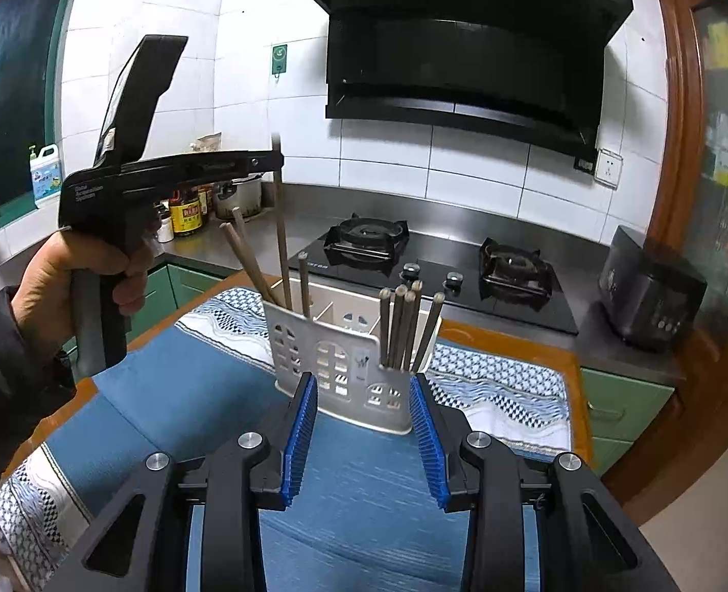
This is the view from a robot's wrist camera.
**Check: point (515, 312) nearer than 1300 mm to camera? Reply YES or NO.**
YES.

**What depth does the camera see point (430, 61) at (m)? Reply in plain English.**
The estimated depth of point (430, 61) from the camera is 0.74 m.

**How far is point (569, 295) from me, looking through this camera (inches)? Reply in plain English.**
The range from the camera to point (569, 295) is 30 in.

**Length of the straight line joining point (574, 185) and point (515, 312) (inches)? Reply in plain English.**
From point (574, 185) to point (515, 312) it is 22 in.

